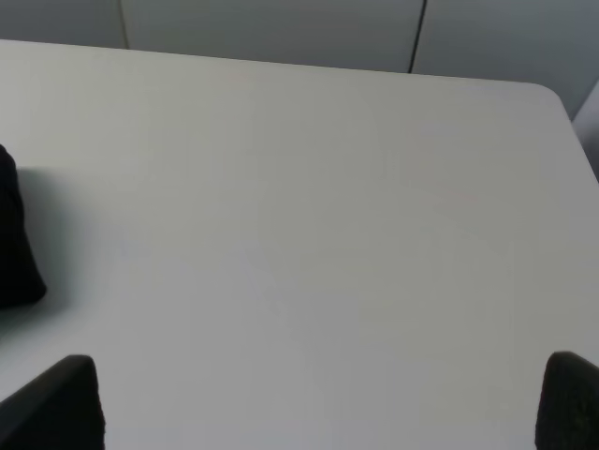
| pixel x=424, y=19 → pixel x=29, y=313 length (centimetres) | 54 |
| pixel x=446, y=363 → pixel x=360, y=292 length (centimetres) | 8 |
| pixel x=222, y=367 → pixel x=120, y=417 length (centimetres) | 7 |
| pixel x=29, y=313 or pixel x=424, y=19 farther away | pixel x=424, y=19 |
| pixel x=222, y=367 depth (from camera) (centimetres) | 41 |
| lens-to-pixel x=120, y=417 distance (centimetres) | 38 |
